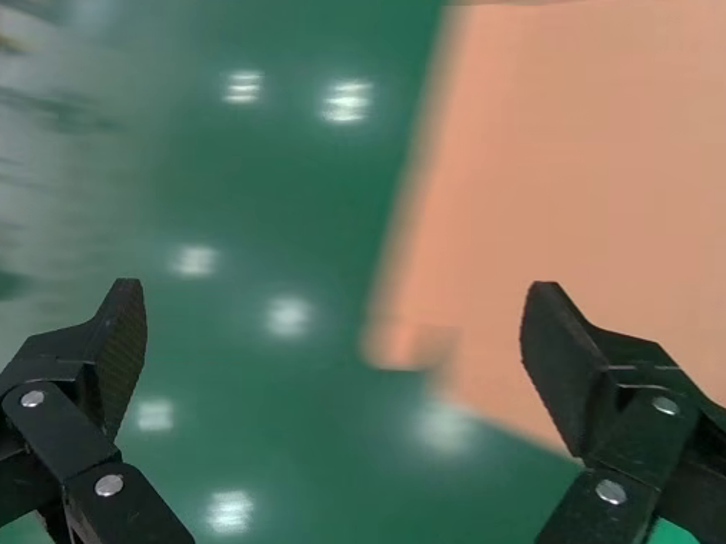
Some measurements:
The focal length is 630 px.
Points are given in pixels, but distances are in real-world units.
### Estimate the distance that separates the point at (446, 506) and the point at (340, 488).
That's roughly 9.1 cm.

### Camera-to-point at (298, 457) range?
It's about 49.1 cm away.

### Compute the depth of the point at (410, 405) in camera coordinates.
42.9 cm.

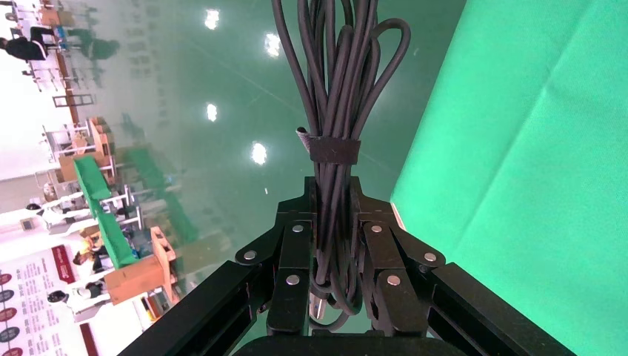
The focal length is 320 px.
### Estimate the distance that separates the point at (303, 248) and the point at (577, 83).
That's roughly 32.4 cm.

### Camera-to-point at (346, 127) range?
It's about 13.8 cm away.

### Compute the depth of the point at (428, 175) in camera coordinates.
42.8 cm.

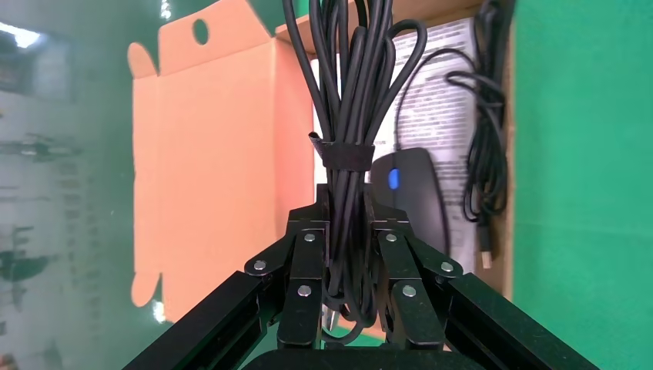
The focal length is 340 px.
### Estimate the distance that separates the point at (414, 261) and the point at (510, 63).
That's roughly 15.0 cm.

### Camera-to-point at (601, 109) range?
It's about 17.8 cm away.

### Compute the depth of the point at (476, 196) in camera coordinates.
21.1 cm.

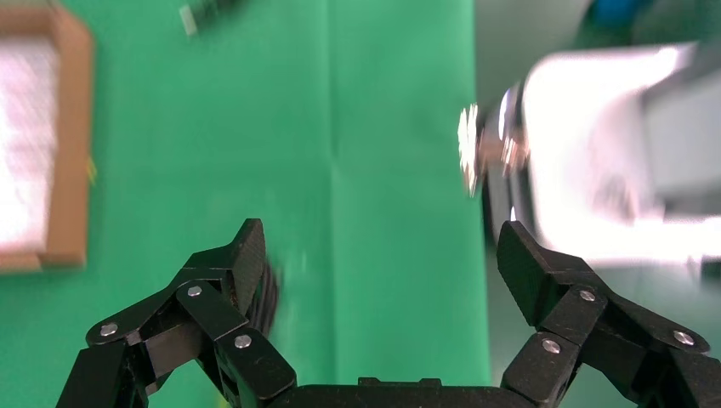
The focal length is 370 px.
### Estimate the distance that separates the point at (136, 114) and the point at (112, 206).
That's roughly 9.1 cm.

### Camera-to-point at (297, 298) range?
It's about 33.7 cm away.

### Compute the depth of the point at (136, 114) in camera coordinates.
35.1 cm.

